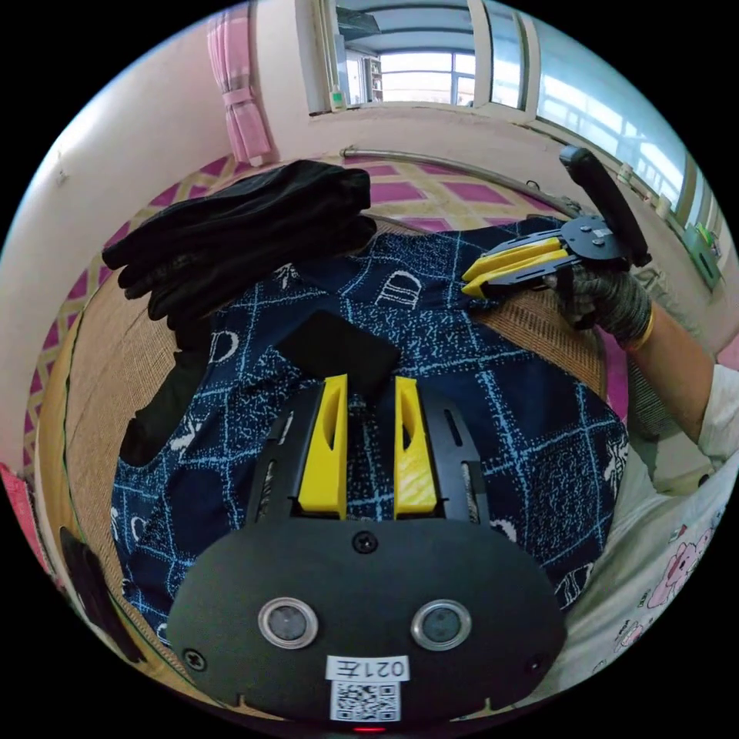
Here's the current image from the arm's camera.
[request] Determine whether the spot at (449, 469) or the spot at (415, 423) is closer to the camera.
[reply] The spot at (449, 469).
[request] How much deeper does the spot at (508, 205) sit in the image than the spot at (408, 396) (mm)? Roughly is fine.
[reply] ~252mm.
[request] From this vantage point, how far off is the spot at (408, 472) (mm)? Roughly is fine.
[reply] ~72mm.
